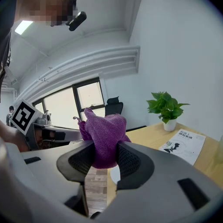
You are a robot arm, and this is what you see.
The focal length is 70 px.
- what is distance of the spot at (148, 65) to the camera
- 3.4 ft
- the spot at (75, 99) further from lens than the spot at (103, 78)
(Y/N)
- Y
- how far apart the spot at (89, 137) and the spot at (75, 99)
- 7.4 ft
